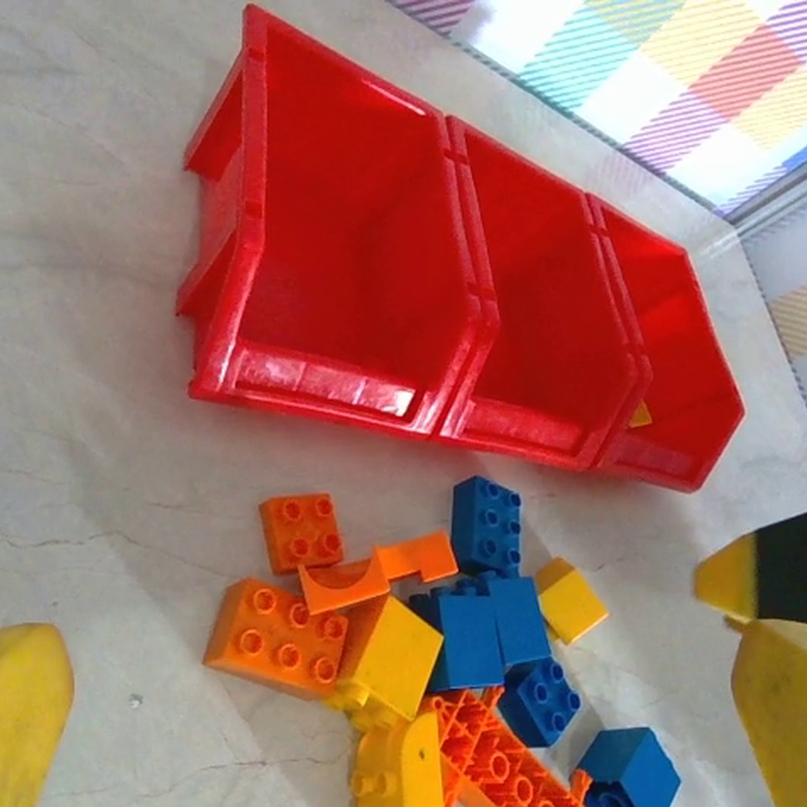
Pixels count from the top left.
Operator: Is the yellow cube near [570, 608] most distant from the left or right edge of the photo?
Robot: left
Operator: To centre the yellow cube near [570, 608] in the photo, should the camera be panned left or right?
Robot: right
